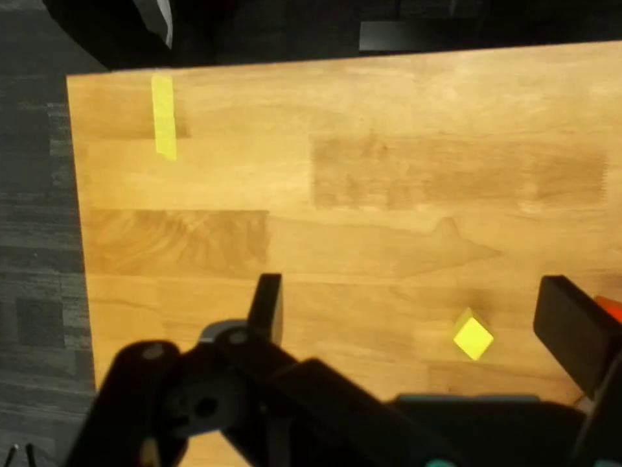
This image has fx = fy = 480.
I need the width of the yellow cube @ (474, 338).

~0.036m

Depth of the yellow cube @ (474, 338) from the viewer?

~0.438m

